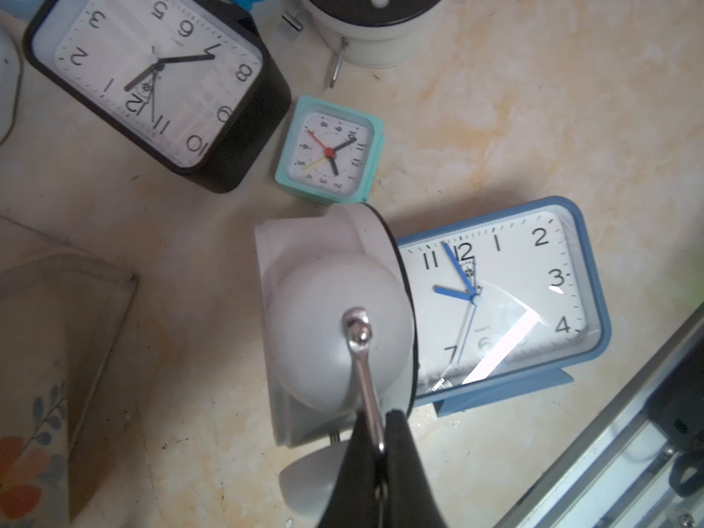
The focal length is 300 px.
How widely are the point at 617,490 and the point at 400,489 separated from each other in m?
0.25

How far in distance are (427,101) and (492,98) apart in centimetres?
4.9

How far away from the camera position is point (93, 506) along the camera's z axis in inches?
9.49

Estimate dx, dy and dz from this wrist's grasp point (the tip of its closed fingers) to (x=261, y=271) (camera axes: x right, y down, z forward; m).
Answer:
(-0.041, -0.047, 0.015)

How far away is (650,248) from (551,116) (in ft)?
0.39

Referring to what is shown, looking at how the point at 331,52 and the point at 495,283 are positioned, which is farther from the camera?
the point at 331,52

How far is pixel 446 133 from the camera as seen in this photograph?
219mm

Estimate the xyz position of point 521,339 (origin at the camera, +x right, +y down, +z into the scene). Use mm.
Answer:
(111, 46, 184)

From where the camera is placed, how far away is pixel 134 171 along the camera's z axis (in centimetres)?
24.1

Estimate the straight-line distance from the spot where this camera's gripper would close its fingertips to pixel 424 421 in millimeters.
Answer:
144

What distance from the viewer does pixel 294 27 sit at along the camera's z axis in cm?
22.3

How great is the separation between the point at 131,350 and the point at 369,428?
0.23m

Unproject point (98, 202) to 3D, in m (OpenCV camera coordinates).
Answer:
(-0.192, -0.044, 0.244)

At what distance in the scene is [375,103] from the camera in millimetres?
224

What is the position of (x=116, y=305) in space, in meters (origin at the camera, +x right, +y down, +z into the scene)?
(-0.173, 0.028, 0.237)

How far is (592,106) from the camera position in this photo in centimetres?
20.8

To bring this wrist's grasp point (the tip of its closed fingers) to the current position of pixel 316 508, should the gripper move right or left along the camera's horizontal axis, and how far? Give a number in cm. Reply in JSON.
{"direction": "left", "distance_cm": 2.3}

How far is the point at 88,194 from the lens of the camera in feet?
0.80

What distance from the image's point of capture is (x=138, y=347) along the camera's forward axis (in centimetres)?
23.9

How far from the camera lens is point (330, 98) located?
0.23m

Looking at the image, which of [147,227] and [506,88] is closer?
[506,88]

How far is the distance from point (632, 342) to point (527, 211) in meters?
0.13

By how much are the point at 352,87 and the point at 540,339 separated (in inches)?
8.47

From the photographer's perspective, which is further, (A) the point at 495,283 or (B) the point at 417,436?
(B) the point at 417,436

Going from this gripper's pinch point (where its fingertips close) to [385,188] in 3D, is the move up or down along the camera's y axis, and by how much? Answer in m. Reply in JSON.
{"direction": "up", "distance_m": 0.103}
